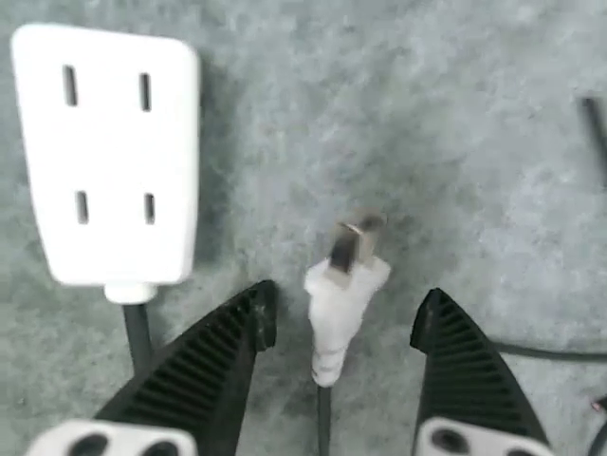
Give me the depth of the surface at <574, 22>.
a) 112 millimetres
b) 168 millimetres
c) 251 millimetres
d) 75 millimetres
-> a) 112 millimetres
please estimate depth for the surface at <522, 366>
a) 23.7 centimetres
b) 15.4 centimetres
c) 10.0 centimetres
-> b) 15.4 centimetres
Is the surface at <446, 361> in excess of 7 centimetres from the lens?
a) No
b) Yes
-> b) Yes
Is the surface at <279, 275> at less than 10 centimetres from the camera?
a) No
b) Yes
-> a) No
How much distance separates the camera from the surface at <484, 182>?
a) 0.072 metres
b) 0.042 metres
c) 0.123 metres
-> c) 0.123 metres
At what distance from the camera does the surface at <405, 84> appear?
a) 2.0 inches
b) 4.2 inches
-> b) 4.2 inches
